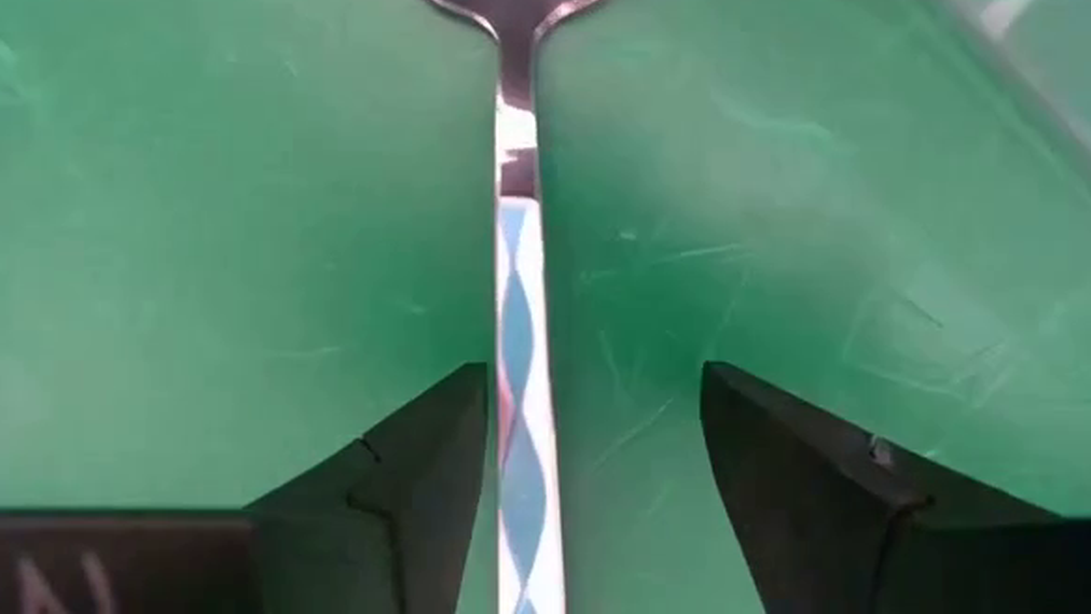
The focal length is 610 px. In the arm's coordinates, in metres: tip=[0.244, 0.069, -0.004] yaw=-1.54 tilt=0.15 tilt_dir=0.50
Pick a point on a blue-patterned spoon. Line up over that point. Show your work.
Blue-patterned spoon: at (517, 316)
Spot straight below the gripper: (591, 377)
Offset right in the image ≈ -0.013 m
Offset up in the image ≈ 0.013 m
Image right, in the arm's axes = (cos(yaw), sin(yaw)) = (cos(-1.54), sin(-1.54)) = (0.031, -1.000)
Image up, in the arm's axes = (-sin(yaw), cos(yaw)) = (1.000, 0.031)
Move = offset right · image right + offset up · image up = -0.013 · (0.031, -1.000) + 0.013 · (1.000, 0.031) = (0.013, 0.013) m
New position = tip + move = (0.244, 0.069) + (0.013, 0.013) = (0.257, 0.082) m
Distance to move = √(0.013² + 0.013²) = 0.018 m
Already lined up (within 0.02 m)? 0.018 < 0.02, so yes
